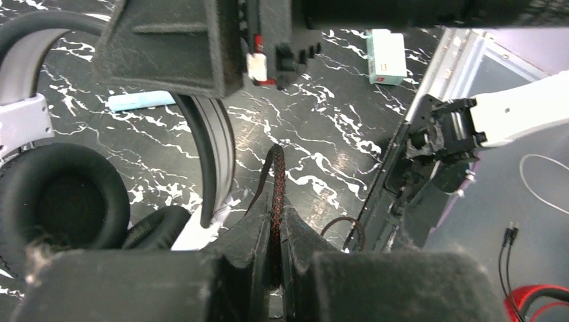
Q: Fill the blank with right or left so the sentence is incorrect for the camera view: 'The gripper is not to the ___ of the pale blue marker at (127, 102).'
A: right
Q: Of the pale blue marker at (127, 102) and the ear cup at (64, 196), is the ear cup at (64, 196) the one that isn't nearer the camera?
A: no
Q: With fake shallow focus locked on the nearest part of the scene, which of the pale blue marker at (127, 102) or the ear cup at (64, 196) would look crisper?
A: the ear cup
